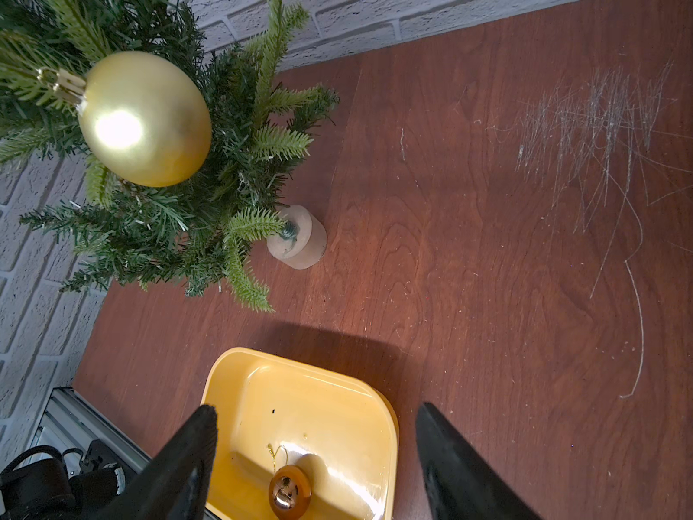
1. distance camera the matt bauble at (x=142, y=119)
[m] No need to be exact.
Roughly 0.12 metres
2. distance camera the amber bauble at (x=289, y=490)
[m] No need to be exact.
Roughly 0.32 metres
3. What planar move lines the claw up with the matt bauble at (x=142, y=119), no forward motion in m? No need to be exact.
Left: 0.08 metres, up: 0.08 metres
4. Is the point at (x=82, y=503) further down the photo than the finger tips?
Yes
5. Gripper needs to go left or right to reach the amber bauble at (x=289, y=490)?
Left
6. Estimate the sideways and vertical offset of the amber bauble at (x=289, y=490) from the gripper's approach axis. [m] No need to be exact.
Left: 0.03 metres, down: 0.27 metres
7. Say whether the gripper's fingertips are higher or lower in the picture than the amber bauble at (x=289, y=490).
Higher
